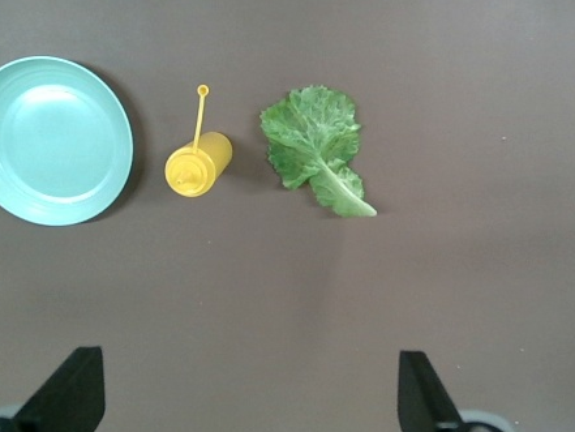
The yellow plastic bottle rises 0.153 metres from the work surface.
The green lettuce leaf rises 0.033 metres from the work surface.
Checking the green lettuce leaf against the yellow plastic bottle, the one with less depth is the yellow plastic bottle.
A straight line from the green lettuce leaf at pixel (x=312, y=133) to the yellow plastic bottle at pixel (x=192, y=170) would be 0.178 metres long.
